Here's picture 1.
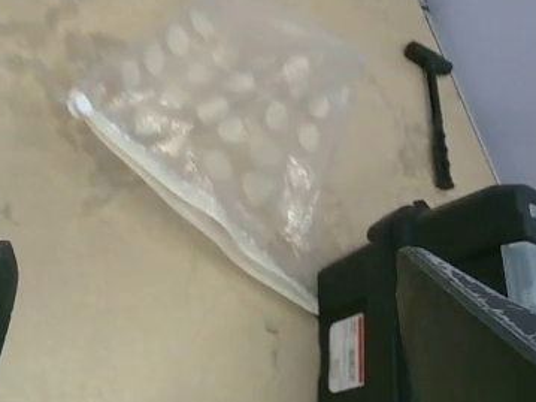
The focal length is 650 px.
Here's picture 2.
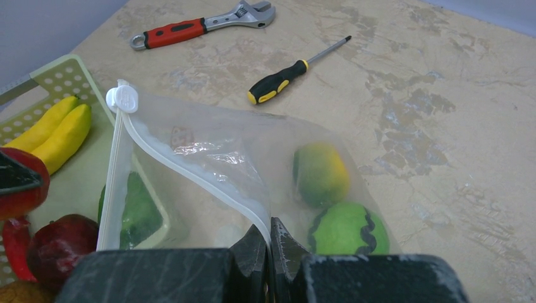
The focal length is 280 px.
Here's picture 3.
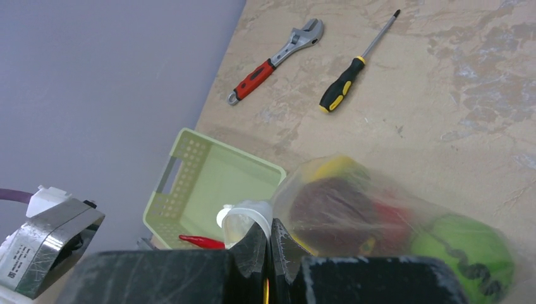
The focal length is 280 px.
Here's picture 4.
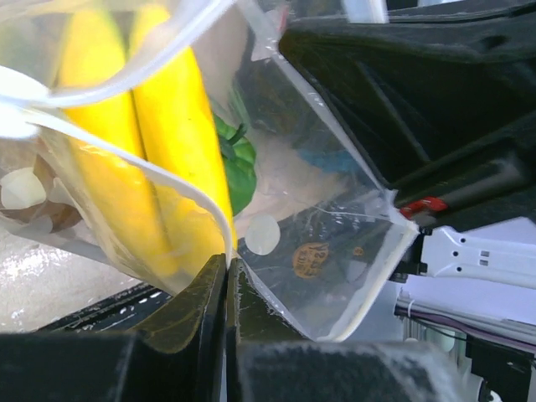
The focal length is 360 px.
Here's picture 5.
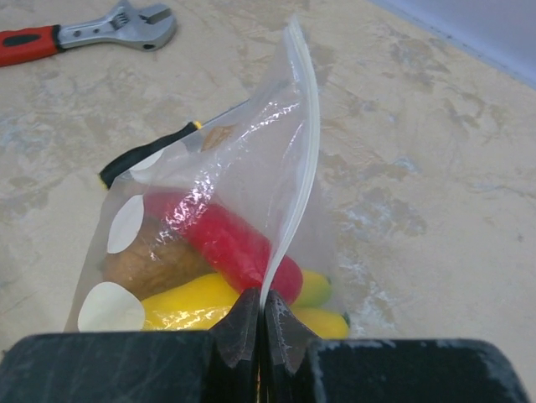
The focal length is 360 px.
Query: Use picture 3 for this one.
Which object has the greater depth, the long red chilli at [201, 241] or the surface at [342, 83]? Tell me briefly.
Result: It's the long red chilli at [201, 241].
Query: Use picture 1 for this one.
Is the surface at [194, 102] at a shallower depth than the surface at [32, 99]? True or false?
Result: false
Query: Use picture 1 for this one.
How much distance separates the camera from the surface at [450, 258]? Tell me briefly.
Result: Looks like 45.6 cm.
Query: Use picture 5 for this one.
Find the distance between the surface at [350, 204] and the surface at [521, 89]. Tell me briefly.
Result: About 20.9 cm apart.
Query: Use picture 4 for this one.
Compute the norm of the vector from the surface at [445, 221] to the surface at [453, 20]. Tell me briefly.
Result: My estimate is 7.0 cm.
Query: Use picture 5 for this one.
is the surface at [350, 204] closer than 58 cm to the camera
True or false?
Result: true
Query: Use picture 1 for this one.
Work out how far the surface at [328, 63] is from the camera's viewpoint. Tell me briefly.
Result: It's 72.4 cm away.
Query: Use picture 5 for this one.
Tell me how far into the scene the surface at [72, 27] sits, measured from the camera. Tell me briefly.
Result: Maybe 38.6 cm.
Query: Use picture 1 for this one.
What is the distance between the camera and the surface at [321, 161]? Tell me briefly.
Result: It's 65.1 cm away.
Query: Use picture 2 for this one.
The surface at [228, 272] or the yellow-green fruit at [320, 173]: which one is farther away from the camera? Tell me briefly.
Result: Probably the yellow-green fruit at [320, 173].
